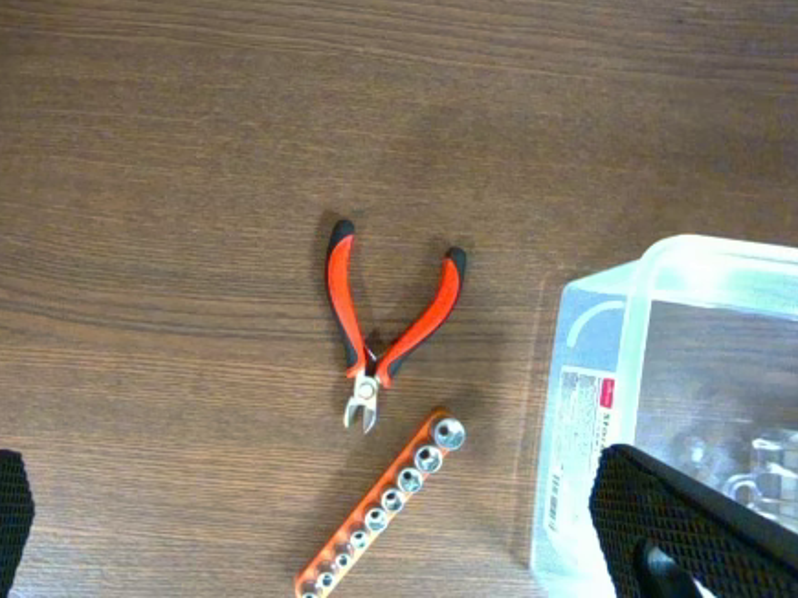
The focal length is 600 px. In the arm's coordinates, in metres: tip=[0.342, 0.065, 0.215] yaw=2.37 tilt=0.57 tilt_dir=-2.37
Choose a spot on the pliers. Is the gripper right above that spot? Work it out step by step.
Pliers: at (373, 369)
Where the gripper would land: (306, 381)
Gap right in the image ≈ 0.035 m
Gap up in the image ≈ 0.007 m
Image right, in the arm's axes = (cos(yaw), sin(yaw)) = (cos(2.37), sin(2.37)) = (-0.717, 0.697)
Image up, in the arm's axes = (-sin(yaw), cos(yaw)) = (-0.697, -0.717)
Move = gap right · image right + gap up · image up = 0.035 · (-0.717, 0.697) + 0.007 · (-0.697, -0.717) = (-0.030, 0.019) m
Target = tip + move = (0.342, 0.065) + (-0.030, 0.019) = (0.312, 0.084) m
Length of the move = √((-0.030)² + 0.019²) = 0.036 m
Lined up (within 0.02 m)? 0.036 ≥ 0.02, so no
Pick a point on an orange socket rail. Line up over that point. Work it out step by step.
Orange socket rail: at (336, 558)
Where the gripper would land: (306, 381)
Gap right in the image ≈ 0.016 m
Gap up in the image ≈ -0.089 m
Image right, in the arm's axes = (cos(yaw), sin(yaw)) = (cos(2.37), sin(2.37)) = (-0.717, 0.697)
Image up, in the arm's axes = (-sin(yaw), cos(yaw)) = (-0.697, -0.717)
Move = gap right · image right + gap up · image up = 0.016 · (-0.717, 0.697) + (-0.089) · (-0.697, -0.717) = (0.051, 0.075) m
Target = tip + move = (0.342, 0.065) + (0.051, 0.075) = (0.393, 0.140) m
Length of the move = √(0.051² + 0.075²) = 0.091 m
Lined up before the move (within 0.02 m)? 0.091 ≥ 0.02, so no
